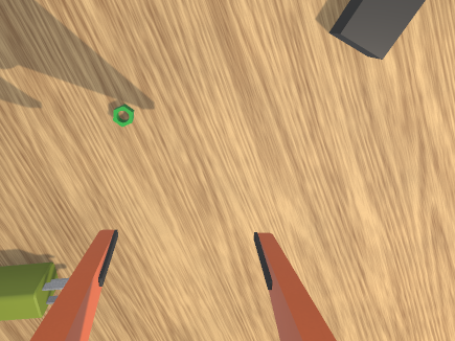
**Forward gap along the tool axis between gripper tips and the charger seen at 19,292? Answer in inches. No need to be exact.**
About 2in

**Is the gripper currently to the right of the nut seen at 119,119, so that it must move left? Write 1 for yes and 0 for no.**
1

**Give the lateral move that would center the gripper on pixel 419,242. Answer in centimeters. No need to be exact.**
18cm to the right

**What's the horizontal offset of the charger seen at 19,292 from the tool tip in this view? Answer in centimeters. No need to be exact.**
12cm to the left

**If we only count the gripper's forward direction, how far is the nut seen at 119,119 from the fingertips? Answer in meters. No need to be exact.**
About 0.09m

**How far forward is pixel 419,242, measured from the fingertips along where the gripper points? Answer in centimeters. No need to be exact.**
About 9cm

